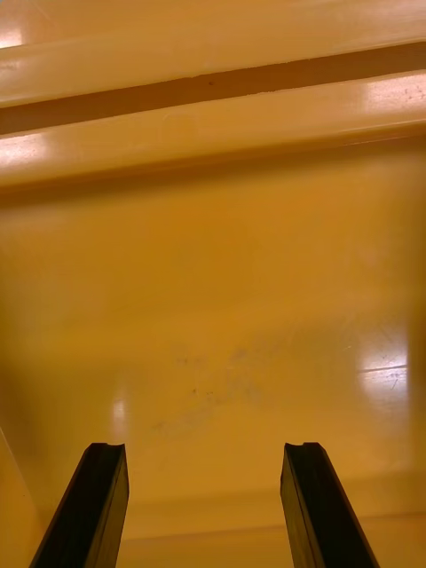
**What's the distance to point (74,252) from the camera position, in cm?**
19.0 centimetres.

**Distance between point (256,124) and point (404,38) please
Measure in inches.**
1.9 inches.

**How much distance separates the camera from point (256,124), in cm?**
11.4 centimetres.

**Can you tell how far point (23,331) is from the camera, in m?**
0.206 metres.

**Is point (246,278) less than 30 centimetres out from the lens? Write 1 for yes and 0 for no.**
1

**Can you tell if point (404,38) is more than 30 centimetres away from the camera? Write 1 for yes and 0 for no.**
0

